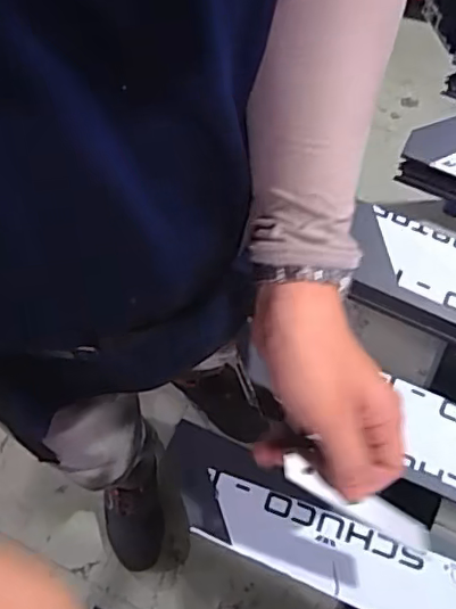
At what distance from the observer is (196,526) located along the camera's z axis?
0.447 metres

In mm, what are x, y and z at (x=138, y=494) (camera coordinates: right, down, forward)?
(-173, 368, 1226)

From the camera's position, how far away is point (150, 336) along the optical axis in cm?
51.1

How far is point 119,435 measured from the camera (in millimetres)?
782

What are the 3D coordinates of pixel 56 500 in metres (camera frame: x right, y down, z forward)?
(-0.354, 0.406, 1.314)

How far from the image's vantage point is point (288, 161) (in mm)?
371

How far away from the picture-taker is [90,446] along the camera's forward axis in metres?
0.735

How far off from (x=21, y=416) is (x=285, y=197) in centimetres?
35.1

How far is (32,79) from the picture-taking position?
234 millimetres

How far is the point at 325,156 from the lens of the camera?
36.9 cm

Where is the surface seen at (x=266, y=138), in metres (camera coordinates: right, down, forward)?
(0.022, -0.093, 0.374)

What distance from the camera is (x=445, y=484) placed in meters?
0.453

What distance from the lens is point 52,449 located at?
69.6 cm
